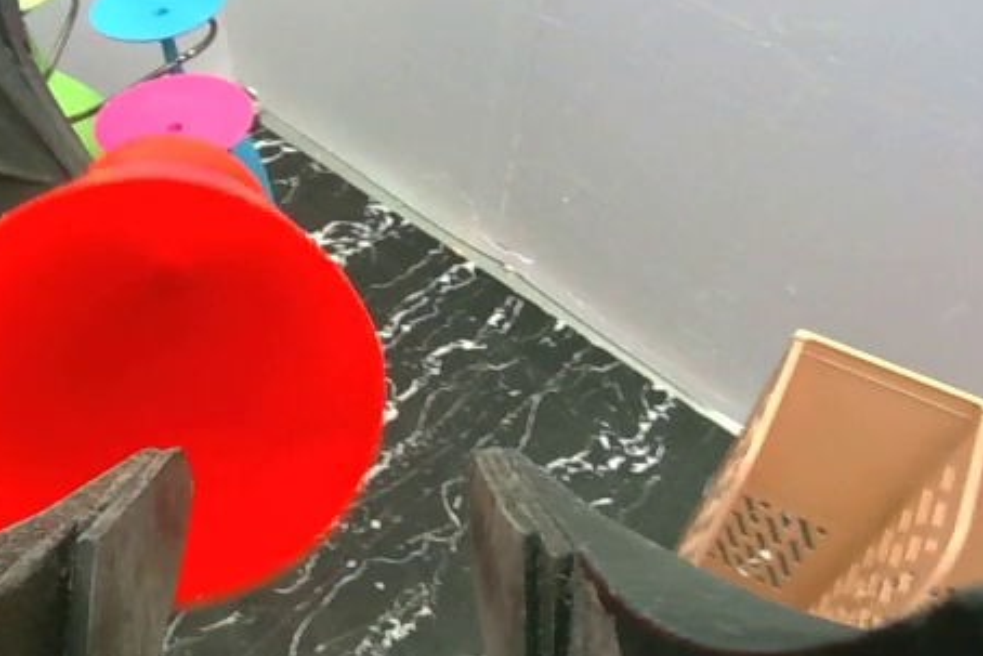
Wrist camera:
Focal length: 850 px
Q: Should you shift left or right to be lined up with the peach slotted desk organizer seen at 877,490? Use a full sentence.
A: To grasp the peach slotted desk organizer, the jaws have to slide right.
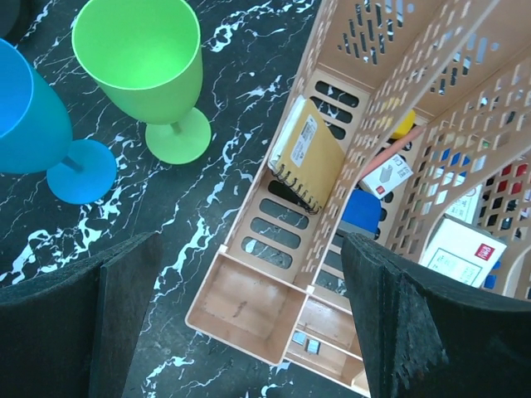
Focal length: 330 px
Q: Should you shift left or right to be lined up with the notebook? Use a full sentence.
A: To grasp the notebook, the jaws have to slide right.
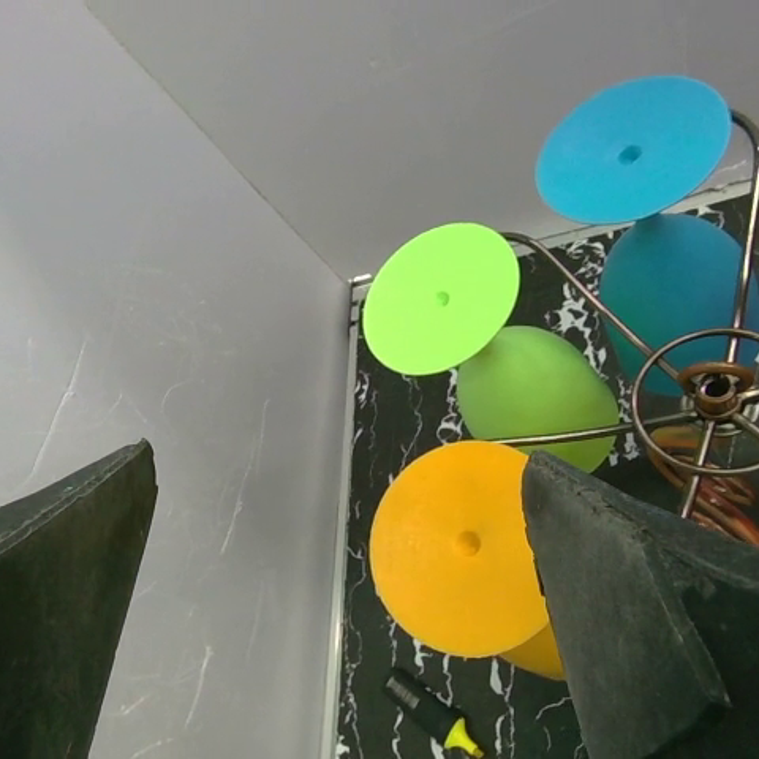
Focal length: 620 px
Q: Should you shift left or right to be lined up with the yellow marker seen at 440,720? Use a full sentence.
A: To grasp the yellow marker seen at 440,720, the jaws have to slide right.
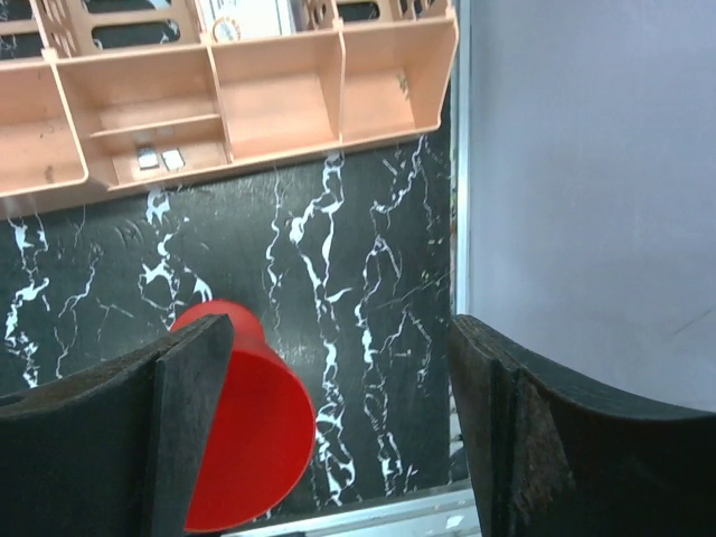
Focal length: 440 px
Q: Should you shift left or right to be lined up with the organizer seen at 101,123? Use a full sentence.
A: To grasp the organizer, the jaws have to slide left.
